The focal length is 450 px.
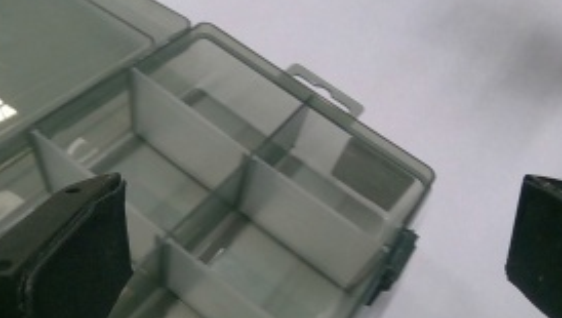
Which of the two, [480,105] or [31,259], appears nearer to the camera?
[31,259]

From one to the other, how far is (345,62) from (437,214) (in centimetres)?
11.7

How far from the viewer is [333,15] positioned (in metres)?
0.324

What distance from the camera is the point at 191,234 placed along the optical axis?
0.606 ft

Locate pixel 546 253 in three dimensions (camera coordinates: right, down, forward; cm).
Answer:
(5.2, 1.8, 8.6)

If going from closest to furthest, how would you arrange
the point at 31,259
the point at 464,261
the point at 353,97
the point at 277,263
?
the point at 31,259 → the point at 277,263 → the point at 464,261 → the point at 353,97

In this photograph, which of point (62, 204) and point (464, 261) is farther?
point (464, 261)

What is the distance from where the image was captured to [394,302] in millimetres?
199

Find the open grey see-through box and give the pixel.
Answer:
[249,197]

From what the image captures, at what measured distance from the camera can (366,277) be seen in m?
0.167

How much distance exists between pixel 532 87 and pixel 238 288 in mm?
271

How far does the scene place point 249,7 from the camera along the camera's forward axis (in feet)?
1.002

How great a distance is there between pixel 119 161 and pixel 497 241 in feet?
0.645

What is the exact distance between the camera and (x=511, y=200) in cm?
25.6

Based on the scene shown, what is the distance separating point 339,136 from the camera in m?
0.211

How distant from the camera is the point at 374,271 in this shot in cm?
16.0

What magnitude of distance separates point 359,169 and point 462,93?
0.134 meters

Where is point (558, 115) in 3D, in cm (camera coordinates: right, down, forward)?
(19.5, -3.0, 31.8)
